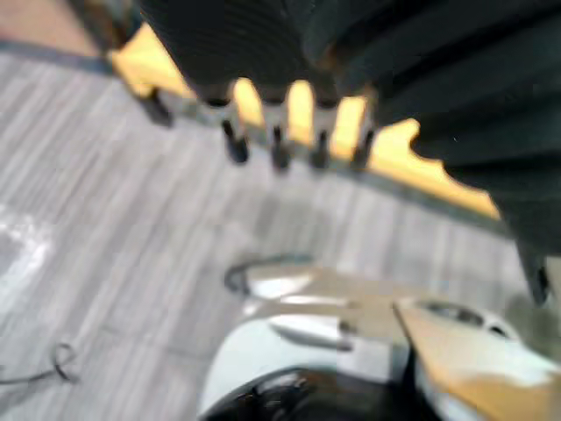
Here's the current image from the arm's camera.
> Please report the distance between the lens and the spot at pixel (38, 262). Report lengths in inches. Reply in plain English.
I'd say 20.1 inches.
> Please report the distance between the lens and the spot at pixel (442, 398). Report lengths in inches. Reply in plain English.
I'd say 4.4 inches.
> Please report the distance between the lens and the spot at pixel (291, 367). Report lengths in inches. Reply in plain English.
I'd say 6.1 inches.
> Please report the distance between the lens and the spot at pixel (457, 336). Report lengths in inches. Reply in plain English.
I'd say 5.4 inches.
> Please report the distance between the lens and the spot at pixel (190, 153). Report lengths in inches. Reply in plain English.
I'd say 23.2 inches.
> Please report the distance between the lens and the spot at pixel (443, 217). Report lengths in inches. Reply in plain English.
I'd say 23.8 inches.
